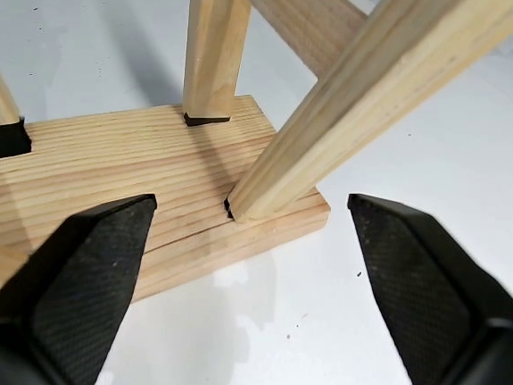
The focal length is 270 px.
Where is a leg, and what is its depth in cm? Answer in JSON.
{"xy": [219, 10], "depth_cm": 16.0}
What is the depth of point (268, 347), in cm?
14.5
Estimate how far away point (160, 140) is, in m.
0.191
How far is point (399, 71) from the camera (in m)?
0.075
